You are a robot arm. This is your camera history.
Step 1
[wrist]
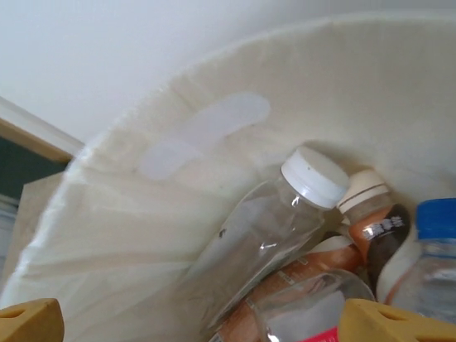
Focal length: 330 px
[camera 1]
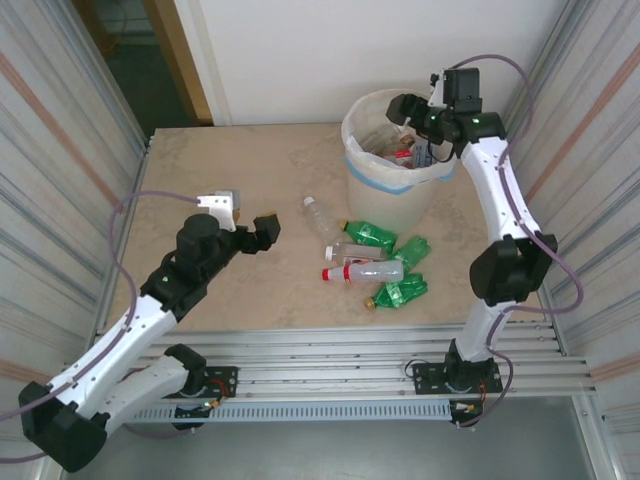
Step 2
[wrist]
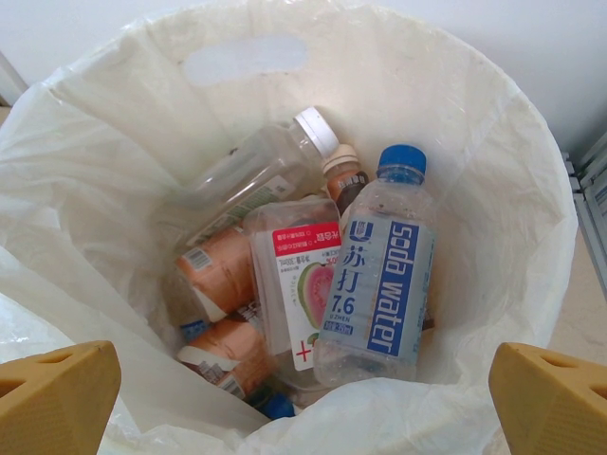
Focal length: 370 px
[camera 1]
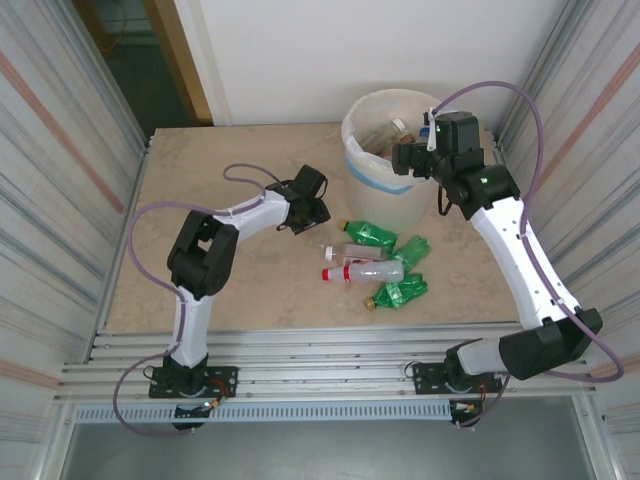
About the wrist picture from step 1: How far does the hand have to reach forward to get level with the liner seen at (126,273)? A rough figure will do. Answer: 10 centimeters from the fingertips.
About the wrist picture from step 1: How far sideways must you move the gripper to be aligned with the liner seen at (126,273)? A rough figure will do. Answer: Around 5 centimeters to the left.
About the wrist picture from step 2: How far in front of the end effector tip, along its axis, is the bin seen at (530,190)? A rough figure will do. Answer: 10 centimeters more.
